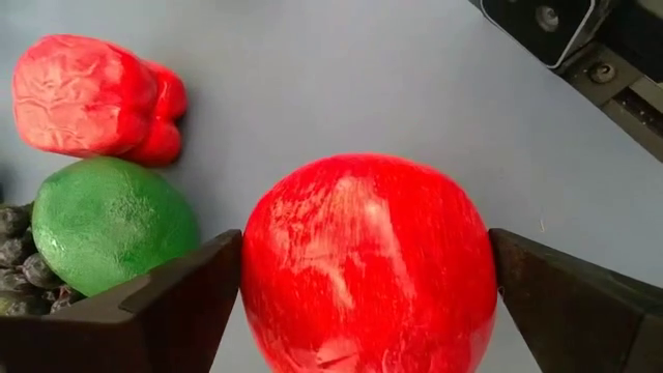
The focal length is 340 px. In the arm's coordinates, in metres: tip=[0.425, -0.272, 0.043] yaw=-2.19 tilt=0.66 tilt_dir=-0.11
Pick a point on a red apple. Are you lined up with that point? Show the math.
Red apple: at (368, 263)
Where the gripper would land if lowered vertically: (365, 248)
Offset right in the picture ≈ 0.008 m
Offset up in the picture ≈ -0.005 m
Picture right, in the arm's axes = (cos(yaw), sin(yaw)) = (cos(-2.19), sin(-2.19)) = (-0.580, -0.814)
Picture up, in the arm's axes = (-sin(yaw), cos(yaw)) = (0.814, -0.580)
Move = offset right × picture right + offset up × picture up = 0.008 × (-0.580, -0.814) + (-0.005) × (0.814, -0.580) = (-0.009, -0.004) m
Target = tip + move = (0.425, -0.272) + (-0.009, -0.004) = (0.416, -0.276) m
Length of the move = √((-0.009)² + (-0.004)²) = 0.010 m
Lined up (within 0.02 m)? 0.010 < 0.02, so yes
